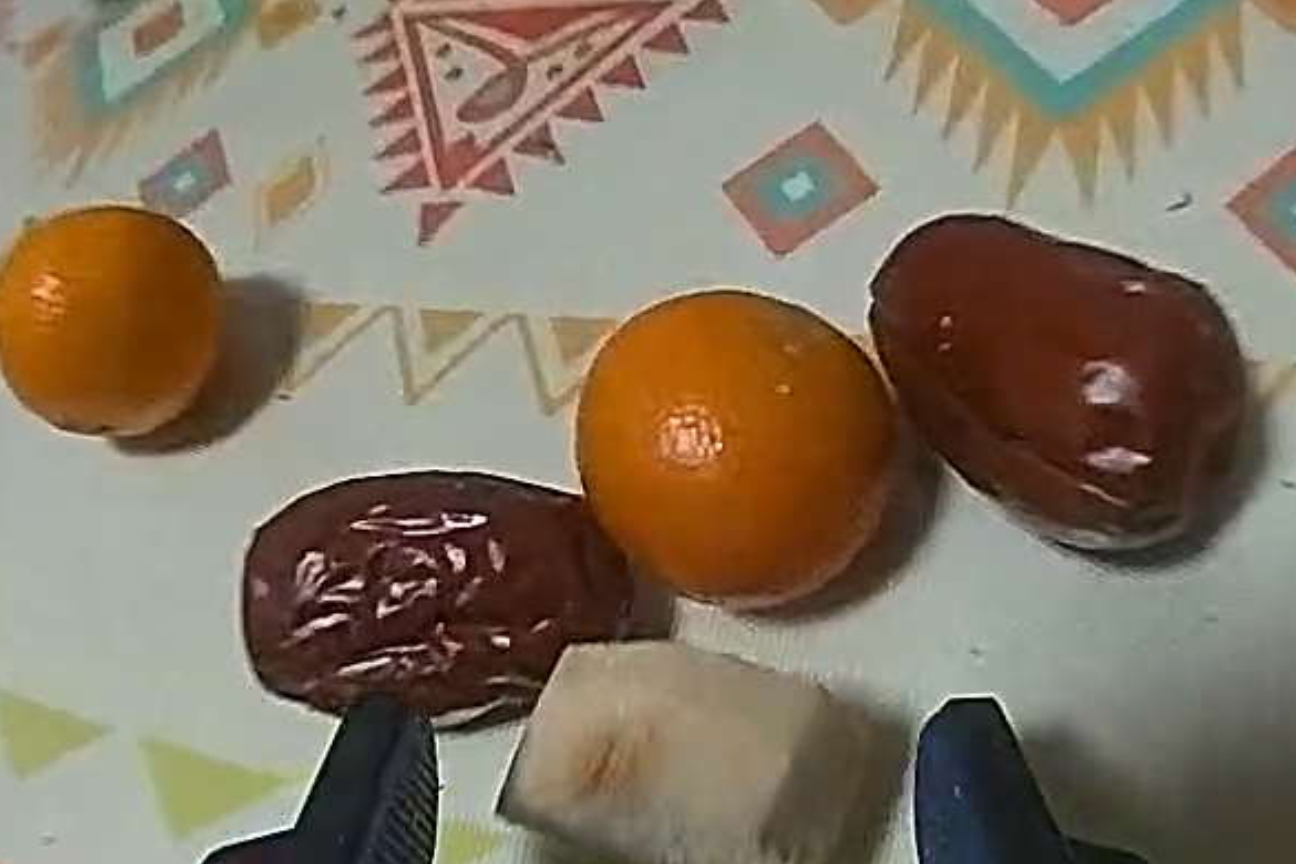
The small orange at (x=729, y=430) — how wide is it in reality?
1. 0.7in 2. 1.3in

2.

